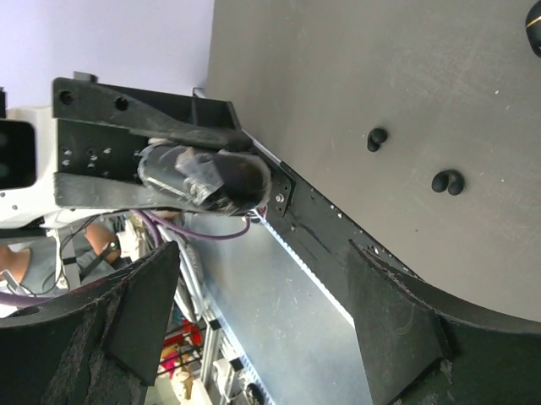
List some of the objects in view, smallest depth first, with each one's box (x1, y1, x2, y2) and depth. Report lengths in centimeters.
- small black rubber piece: [432, 170, 465, 196]; 30.4 cm
- small black rubber piece: [369, 127, 388, 145]; 35.9 cm
- small black rubber piece: [367, 138, 380, 152]; 36.9 cm

